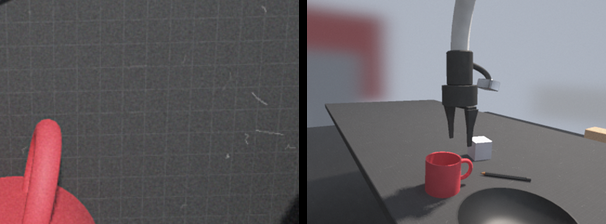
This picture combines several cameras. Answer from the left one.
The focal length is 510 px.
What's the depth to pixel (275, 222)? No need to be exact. Approximately 0.27 m.
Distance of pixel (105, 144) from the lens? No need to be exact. Approximately 0.24 m.
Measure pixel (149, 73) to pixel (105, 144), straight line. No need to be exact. Approximately 0.04 m.
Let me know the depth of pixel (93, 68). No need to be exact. Approximately 0.23 m.
